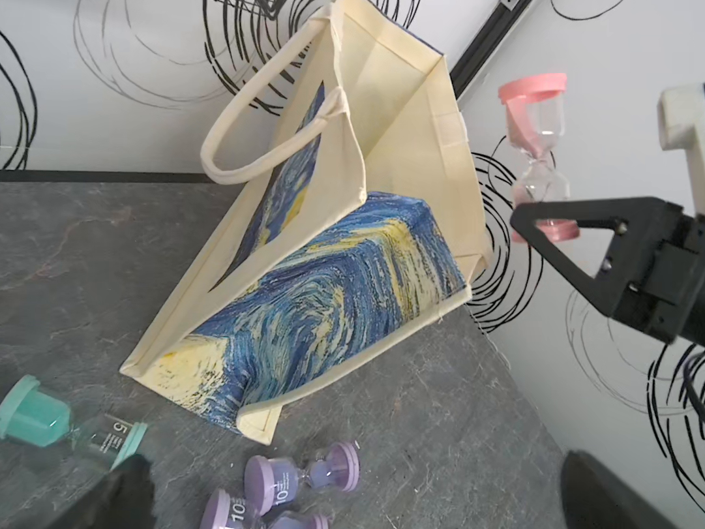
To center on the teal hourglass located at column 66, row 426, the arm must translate left.
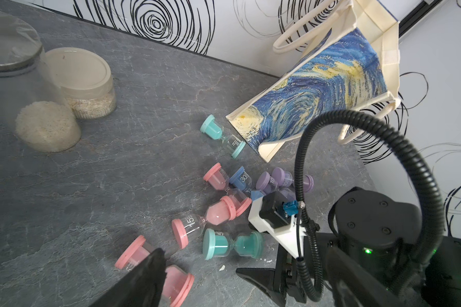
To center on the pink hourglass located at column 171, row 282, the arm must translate left.
